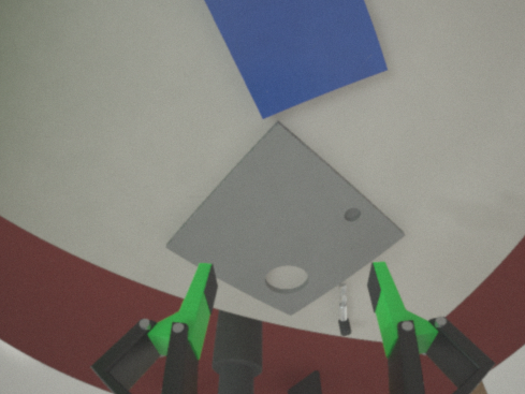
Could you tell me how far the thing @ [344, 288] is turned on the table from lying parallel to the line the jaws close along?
83°

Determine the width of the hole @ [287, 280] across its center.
5.2 centimeters

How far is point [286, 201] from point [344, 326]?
23.4 centimeters

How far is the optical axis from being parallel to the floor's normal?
33°

